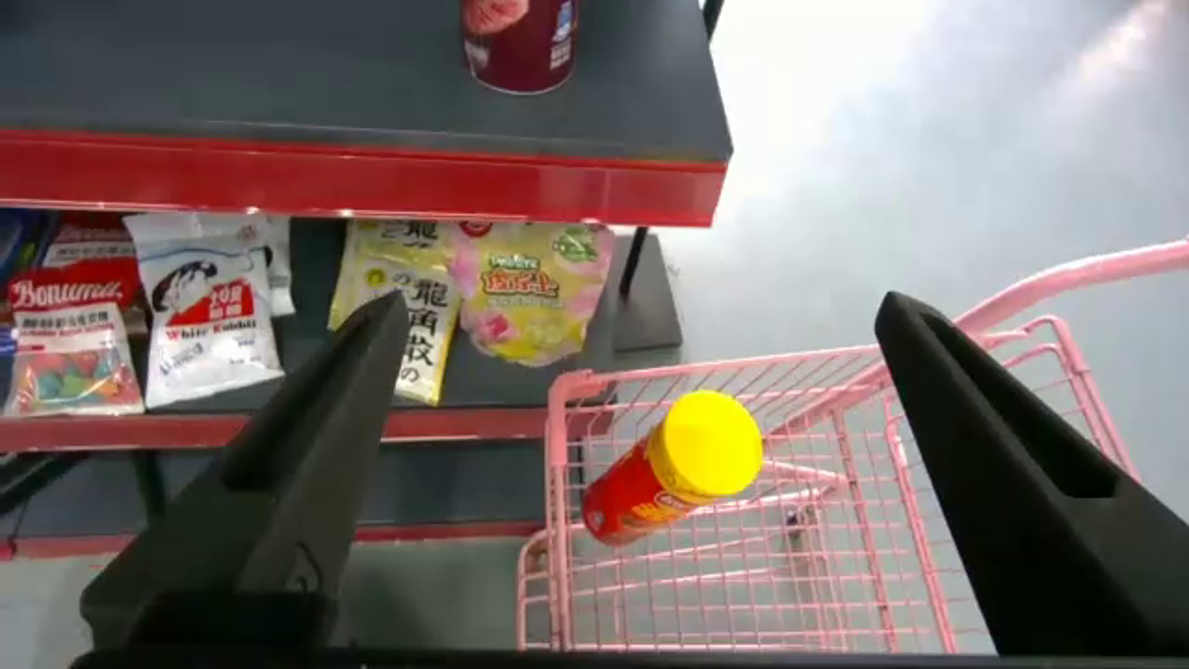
Tell me the width of the yellow lid in the real world. Tell me briefly.
Answer:
Something like 62 mm.
The red can seen at 517,30 is how far from the camera? Tell me briefly.
Answer:
Roughly 300 mm.
Of the two, the pink cart and the yellow lid, which one is farther back? Tell me briefly.
Answer:
It's the pink cart.
